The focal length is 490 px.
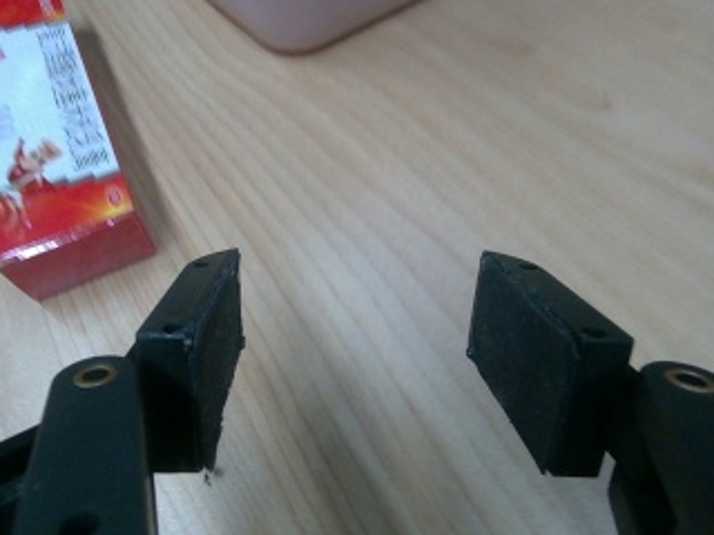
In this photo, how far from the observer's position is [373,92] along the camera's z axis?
0.651ft

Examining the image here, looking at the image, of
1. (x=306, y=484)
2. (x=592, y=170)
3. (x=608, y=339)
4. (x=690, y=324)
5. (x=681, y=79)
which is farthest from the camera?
(x=681, y=79)

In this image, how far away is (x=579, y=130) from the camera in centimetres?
19.1

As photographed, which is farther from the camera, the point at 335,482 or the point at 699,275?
the point at 699,275

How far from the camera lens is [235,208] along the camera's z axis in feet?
0.538

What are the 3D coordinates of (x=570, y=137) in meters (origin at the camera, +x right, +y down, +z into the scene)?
(0.079, -0.049, 0.189)

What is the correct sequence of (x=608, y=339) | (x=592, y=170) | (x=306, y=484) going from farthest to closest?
(x=592, y=170)
(x=306, y=484)
(x=608, y=339)

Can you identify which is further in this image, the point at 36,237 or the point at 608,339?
the point at 36,237

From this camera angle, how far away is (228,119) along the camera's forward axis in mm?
187

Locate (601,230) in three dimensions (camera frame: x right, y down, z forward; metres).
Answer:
(0.079, -0.012, 0.167)

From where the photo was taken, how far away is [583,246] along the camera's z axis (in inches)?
6.42

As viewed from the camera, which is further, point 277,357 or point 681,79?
point 681,79

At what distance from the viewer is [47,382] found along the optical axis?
0.421 feet

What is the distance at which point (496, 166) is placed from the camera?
18.0 centimetres

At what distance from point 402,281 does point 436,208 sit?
32mm

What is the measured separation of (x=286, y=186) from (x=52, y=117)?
0.261 feet

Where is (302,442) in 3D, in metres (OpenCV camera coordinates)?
(-0.014, 0.046, 0.125)

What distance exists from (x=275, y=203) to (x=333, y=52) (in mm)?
86

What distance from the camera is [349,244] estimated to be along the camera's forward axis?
0.521 feet

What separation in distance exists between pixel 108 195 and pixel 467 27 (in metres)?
0.173

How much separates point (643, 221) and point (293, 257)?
0.381 ft

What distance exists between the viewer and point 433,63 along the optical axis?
209 mm
